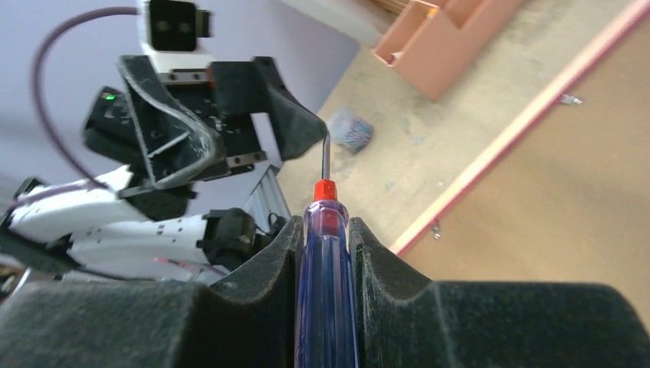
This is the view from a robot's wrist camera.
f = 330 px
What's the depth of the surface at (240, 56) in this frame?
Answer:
67.3 centimetres.
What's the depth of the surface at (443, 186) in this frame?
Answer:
38.6 centimetres.
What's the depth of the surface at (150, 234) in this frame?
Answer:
48.4 centimetres.
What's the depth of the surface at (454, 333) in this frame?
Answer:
3.4 centimetres.
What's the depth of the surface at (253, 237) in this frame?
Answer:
52.2 centimetres.
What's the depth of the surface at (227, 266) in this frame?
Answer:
50.1 centimetres.
